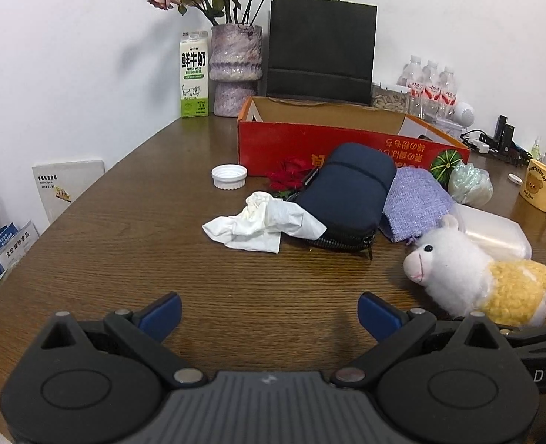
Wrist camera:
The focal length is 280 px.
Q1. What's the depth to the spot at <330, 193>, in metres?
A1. 0.223 m.

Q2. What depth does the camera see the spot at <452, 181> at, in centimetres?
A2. 31.1 cm.

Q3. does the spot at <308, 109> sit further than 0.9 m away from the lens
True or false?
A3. False.

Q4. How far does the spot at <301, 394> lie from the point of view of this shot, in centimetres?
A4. 5.2 cm.

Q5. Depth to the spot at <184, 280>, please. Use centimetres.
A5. 19.1 cm.

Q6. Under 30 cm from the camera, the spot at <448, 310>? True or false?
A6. True.

